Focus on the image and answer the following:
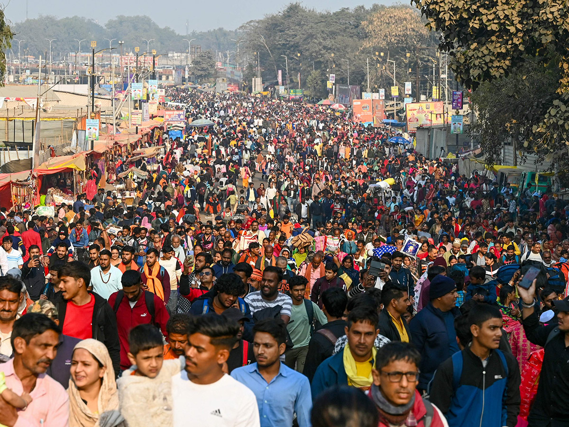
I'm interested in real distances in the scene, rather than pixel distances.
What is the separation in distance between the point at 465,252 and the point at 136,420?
921 cm

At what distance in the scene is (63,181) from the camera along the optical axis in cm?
2714

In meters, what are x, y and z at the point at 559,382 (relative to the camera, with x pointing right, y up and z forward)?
(1.62, -0.99, 5.04)

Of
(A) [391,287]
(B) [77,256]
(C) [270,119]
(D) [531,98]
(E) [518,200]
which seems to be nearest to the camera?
(A) [391,287]

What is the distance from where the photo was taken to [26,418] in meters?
3.90

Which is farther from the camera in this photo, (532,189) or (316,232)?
(532,189)

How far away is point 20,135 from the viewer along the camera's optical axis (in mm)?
41531

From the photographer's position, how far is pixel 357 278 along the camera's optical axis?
1035 cm

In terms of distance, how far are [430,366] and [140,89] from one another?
42.5 meters

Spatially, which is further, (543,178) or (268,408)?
(543,178)

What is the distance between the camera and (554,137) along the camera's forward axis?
15750 mm

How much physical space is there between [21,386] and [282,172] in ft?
83.9

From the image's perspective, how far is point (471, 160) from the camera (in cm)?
3077

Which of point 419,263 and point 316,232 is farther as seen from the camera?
point 316,232

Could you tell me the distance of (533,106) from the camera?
17.5m

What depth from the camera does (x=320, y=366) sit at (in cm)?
484

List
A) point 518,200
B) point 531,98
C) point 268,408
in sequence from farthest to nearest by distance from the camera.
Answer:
point 518,200
point 531,98
point 268,408

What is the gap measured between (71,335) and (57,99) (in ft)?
171

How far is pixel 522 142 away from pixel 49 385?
22.6m

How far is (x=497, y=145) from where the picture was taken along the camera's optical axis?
70.5ft

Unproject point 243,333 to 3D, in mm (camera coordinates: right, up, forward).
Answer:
(-308, -909, 6492)

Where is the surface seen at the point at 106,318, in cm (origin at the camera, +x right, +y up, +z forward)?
(-127, -75, 611)

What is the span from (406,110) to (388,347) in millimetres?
44236
